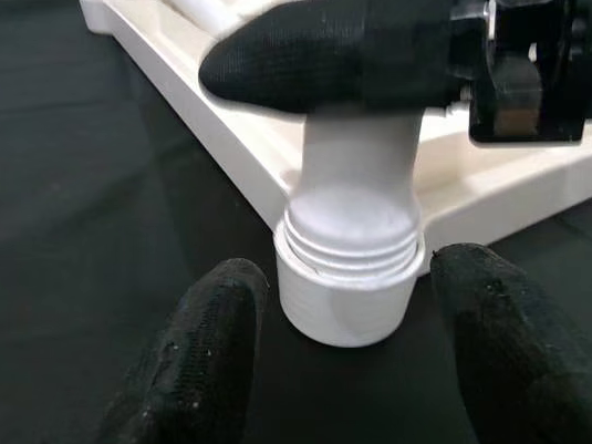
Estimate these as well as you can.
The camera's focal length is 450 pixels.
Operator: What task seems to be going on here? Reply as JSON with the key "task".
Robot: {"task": "fitting together or separating two white parts"}
Operator: How far does the spot at <346, 311> lie from the point of view of this shot?
Robot: around 17 cm
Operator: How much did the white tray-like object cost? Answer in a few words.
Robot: The photo can't tell that.
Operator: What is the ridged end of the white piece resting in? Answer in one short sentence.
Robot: It is resting in a round white cup-like piece.
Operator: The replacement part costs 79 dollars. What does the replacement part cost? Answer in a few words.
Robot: 79 dollars
